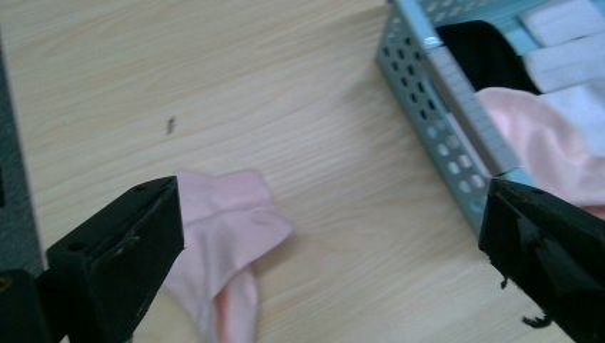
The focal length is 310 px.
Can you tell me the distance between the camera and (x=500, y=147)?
15.9 centimetres

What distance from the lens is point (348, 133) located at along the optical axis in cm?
25.1

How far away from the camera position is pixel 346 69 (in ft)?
0.879

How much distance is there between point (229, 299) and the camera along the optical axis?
213 mm

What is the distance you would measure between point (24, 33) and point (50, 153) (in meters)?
0.120

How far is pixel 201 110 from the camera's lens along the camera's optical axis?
0.253 metres

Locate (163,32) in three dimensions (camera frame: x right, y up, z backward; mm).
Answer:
(-124, 124, -274)

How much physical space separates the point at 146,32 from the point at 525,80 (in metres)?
0.325

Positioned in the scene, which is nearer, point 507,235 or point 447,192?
point 507,235

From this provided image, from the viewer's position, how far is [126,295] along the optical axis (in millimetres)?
65

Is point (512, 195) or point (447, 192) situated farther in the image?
point (447, 192)

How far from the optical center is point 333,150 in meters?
0.246

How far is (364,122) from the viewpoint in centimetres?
25.4

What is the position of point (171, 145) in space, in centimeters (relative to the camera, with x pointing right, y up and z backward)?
(-10.3, 2.1, -24.4)

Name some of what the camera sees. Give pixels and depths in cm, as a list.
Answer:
- basket (434,136): 22.8 cm
- pink sock (221,243): 22.3 cm

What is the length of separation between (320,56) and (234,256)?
0.181 meters

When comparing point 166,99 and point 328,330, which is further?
point 166,99

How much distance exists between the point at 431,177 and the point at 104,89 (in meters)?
0.276
